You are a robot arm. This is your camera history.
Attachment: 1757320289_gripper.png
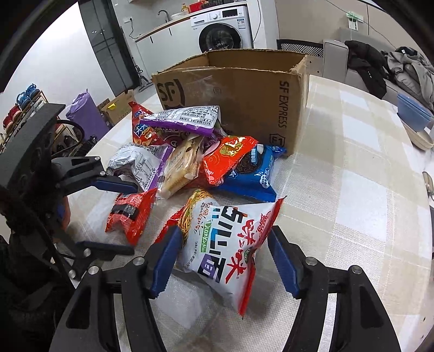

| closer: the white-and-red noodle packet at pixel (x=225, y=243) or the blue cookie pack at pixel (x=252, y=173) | The white-and-red noodle packet |
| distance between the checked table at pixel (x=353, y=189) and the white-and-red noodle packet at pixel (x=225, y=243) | 0.18 m |
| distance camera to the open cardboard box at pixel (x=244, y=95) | 0.16 m |
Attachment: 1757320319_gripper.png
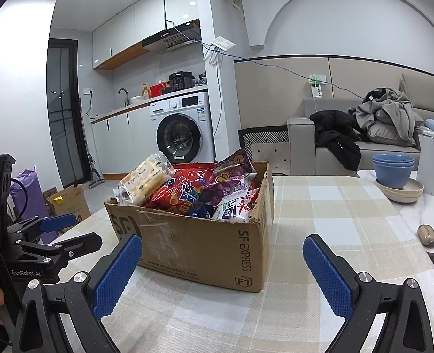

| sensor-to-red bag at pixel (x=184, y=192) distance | 0.25 m |
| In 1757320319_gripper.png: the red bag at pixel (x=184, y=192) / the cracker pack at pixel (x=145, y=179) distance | 0.07 m |
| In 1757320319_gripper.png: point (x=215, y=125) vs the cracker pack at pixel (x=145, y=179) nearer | The cracker pack at pixel (x=145, y=179) |
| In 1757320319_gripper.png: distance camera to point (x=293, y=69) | 1.97 m |
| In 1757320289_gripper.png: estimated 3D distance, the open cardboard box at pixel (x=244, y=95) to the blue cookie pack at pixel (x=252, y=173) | 0.09 m |
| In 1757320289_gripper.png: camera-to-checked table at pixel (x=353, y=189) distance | 0.17 m |
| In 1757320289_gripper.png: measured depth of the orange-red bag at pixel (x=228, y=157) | 0.16 m |
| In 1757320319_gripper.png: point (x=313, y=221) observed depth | 0.34 m |
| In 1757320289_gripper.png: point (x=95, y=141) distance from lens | 0.81 m |
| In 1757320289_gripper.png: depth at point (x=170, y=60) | 1.84 m |
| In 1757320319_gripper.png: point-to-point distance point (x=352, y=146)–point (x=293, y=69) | 1.26 m |
